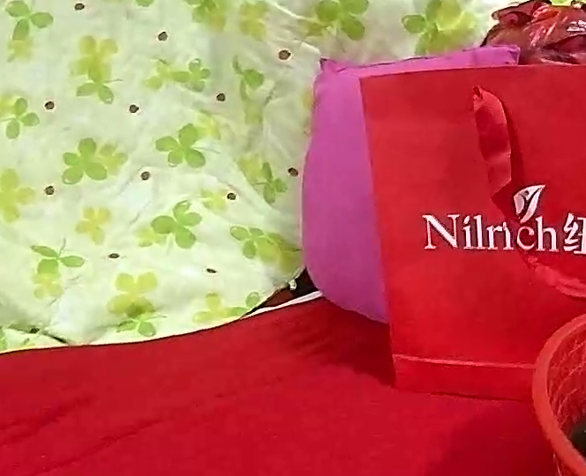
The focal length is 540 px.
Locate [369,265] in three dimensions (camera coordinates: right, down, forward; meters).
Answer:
(0.099, 0.035, 0.700)

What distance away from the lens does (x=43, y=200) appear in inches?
39.99

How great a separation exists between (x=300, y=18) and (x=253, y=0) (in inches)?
3.74

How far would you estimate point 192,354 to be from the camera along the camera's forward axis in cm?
78.5

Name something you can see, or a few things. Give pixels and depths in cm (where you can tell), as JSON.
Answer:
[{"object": "red mesh basket", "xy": [583, 360]}, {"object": "green-flowered quilt", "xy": [142, 96], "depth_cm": 106.6}, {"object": "red paper bag", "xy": [548, 228], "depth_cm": 44.9}, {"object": "pink cushion", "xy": [341, 211], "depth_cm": 73.6}]

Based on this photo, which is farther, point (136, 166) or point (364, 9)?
point (136, 166)

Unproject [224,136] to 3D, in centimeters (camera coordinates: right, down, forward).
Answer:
(-13.9, -21.1, 109.2)

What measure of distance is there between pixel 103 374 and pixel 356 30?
0.649 m

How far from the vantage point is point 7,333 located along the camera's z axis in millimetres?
974

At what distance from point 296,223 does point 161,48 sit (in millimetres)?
468

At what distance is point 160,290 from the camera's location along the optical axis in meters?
0.970

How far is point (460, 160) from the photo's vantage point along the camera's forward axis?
1.535 feet

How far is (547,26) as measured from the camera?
523 millimetres

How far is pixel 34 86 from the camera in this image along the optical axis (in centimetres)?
100.4

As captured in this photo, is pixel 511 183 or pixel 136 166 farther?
pixel 136 166

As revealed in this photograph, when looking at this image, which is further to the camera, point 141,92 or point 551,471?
point 141,92

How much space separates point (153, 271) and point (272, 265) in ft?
0.742

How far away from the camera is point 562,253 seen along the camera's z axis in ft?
1.471
